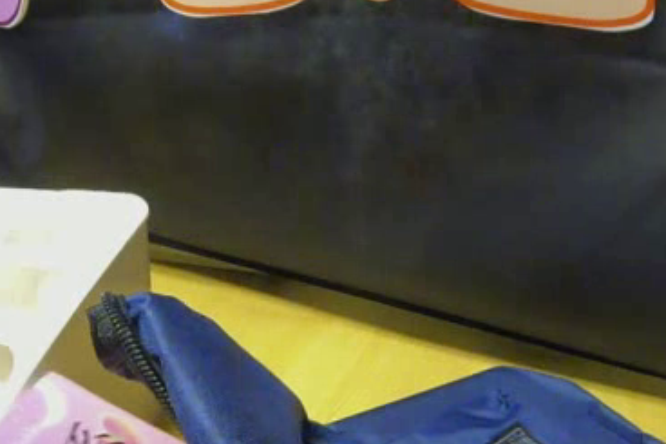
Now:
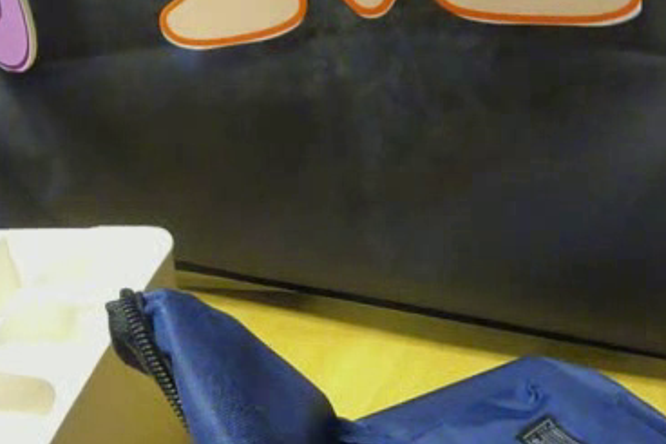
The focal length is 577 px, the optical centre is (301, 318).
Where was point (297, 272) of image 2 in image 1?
[269, 253]
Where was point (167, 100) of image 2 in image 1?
[154, 67]
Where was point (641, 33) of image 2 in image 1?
[649, 42]
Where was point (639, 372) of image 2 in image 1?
[608, 381]
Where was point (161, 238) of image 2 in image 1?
[136, 208]
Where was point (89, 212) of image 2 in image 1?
[62, 176]
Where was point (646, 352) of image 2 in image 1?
[616, 362]
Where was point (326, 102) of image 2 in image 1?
[319, 82]
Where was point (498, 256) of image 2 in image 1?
[475, 253]
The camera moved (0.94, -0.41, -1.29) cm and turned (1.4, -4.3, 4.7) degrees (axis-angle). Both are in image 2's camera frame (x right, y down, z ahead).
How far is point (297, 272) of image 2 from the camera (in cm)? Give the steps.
In image 1: (269, 253)
Lens distortion: too large to triangulate
Depth ≈ 61.4 cm
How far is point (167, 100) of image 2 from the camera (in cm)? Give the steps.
In image 1: (154, 67)
Lens distortion: too large to triangulate
Depth ≈ 50.1 cm
